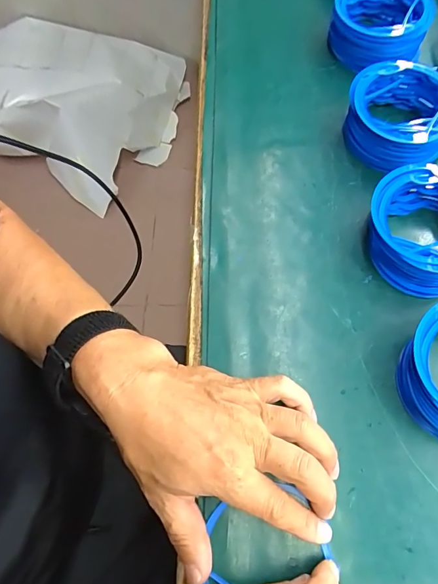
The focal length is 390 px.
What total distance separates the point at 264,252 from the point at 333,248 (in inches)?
2.40

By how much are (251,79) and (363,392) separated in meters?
0.34

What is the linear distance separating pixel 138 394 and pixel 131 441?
0.093 ft

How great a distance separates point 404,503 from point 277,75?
423mm

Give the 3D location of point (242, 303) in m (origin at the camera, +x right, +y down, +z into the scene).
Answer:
(0.022, 0.010, 0.330)

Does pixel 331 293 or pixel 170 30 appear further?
pixel 170 30

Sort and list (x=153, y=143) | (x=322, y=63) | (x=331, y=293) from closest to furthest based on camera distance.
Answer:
(x=331, y=293) → (x=322, y=63) → (x=153, y=143)

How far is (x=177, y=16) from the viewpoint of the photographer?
137.2 cm

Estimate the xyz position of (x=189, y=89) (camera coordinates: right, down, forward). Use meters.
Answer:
(-0.090, -0.696, 1.454)

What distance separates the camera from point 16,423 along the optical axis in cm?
28.4

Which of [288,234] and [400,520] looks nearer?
[400,520]

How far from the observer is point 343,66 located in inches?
16.80

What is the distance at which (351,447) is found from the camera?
0.27 m

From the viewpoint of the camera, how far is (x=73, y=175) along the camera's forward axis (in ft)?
4.21

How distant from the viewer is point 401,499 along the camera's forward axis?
0.837 feet

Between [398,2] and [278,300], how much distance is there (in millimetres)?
369

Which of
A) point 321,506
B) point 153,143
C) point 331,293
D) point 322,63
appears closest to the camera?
point 321,506

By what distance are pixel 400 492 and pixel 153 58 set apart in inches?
57.66

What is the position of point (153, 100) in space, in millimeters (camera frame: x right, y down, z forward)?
(-201, -609, 1359)

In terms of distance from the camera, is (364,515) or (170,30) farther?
(170,30)

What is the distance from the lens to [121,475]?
449 millimetres

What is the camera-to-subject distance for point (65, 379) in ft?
0.89

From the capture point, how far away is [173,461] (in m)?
0.23
